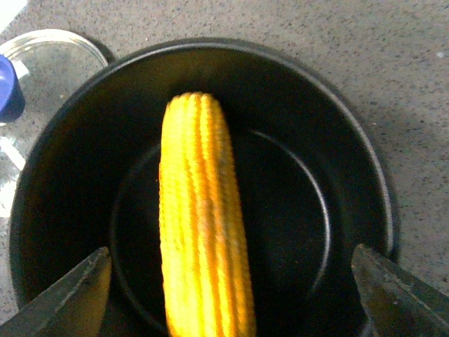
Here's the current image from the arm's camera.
Operator: First claim: the lid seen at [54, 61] is closer to the camera than the corn. Second claim: the corn is closer to the camera than the lid. Which should be accepted, the second claim or the first claim?
Robot: The second claim
Operator: Moving the lid and the corn only sideways so that one eclipses the other as seen from the camera, which does the eclipsing, the corn or the lid?
Robot: The corn
Operator: If the lid rolls and bumps the corn, does the corn get pushed left or right as the camera sees it?
Robot: Right
Operator: In Hebrew reading order, which of the corn or the lid would be read last?
Robot: The lid
Operator: If you crop this photo a little at a time from the top edge, which of the corn or the lid gets cut off first?
Robot: The lid
